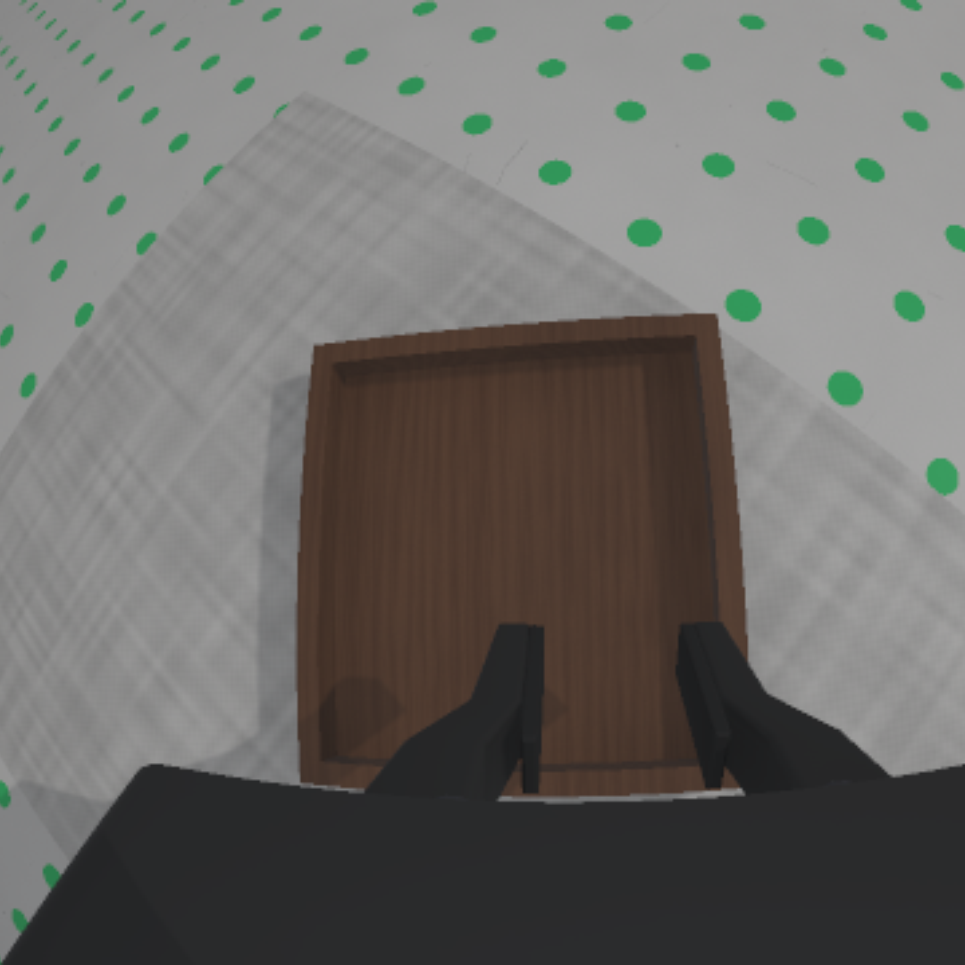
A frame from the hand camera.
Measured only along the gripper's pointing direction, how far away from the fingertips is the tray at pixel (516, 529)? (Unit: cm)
It's 3.3 cm.
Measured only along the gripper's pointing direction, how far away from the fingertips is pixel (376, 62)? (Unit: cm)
It's 11.4 cm.
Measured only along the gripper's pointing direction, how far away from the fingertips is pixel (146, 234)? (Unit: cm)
It's 9.2 cm.
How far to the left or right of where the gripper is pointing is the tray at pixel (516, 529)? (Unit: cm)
1.7 cm to the left.
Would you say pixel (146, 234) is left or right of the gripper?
Going by the photo, left.
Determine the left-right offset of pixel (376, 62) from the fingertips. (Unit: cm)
Close to 6.6 cm to the left.
